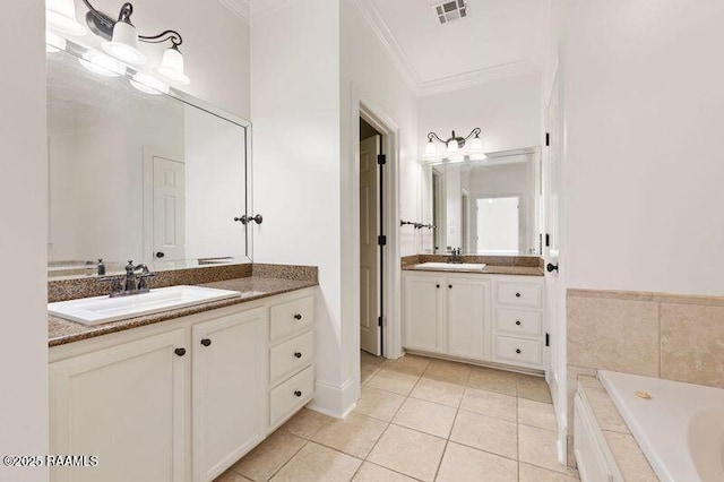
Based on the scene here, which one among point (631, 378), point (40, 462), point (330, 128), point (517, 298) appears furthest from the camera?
point (517, 298)

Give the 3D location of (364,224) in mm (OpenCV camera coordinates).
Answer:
(28, -161, 2920)

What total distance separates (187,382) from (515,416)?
1.86 meters

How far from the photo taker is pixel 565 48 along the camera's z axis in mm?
1404

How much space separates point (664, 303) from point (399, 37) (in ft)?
8.09

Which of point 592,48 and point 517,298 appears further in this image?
point 517,298

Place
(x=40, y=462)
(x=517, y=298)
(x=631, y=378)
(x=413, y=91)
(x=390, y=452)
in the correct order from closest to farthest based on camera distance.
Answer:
(x=40, y=462), (x=631, y=378), (x=390, y=452), (x=517, y=298), (x=413, y=91)

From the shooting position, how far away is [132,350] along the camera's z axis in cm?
102

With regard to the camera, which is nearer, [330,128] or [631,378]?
[631,378]

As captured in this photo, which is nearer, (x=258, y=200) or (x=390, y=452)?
(x=390, y=452)

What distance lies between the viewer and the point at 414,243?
10.4ft

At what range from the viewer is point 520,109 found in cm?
284

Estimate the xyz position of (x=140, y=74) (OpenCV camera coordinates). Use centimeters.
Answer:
(-116, -87, 156)

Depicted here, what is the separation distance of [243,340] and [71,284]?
0.77m

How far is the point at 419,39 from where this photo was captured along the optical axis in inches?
97.0

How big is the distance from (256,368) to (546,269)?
1930 millimetres

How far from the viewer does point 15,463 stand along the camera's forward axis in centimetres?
55

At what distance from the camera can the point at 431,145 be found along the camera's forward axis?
3.13 meters

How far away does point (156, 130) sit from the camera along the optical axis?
1.68 meters

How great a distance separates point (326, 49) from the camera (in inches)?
73.5

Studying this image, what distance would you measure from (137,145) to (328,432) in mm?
1904

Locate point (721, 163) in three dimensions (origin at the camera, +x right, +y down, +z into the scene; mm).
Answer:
(1404, -303, 1166)

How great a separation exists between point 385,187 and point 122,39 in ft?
6.33
